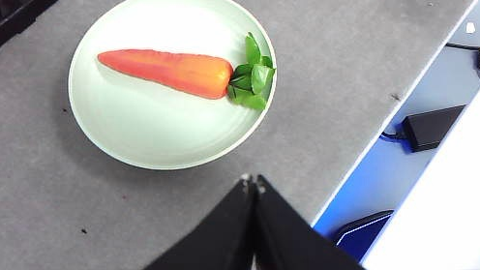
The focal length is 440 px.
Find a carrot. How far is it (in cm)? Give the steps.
Position in the image: (195, 74)
Edge pixels: (107, 51), (229, 81)
Apparent size = sqrt((229 - 107)^2 + (81 - 51)^2) = 126 px
True size ≈ 13.0 cm
Distance from the camera = focal length * true size / apparent size = 440 * 13.0 / 126 = 45.4 cm
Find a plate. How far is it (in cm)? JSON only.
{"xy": [152, 125], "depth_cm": 42.9}
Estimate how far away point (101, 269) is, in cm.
37.7
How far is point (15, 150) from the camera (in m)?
0.421
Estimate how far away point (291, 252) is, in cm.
8.6
